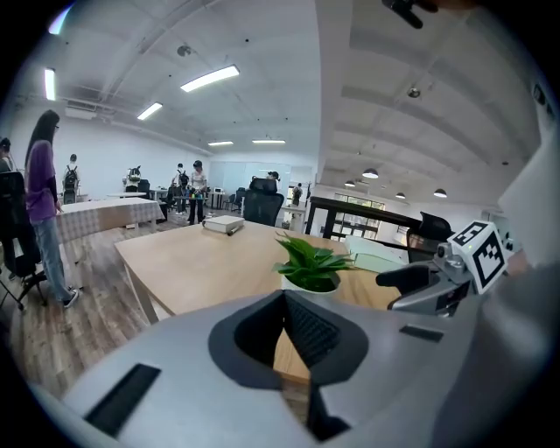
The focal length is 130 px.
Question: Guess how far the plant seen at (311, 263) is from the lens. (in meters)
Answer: roughly 0.2 metres

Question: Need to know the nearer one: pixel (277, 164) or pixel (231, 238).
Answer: pixel (231, 238)

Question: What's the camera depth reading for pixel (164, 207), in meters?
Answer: roughly 2.7 metres

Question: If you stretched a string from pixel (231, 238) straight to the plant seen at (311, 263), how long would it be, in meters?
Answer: roughly 0.5 metres

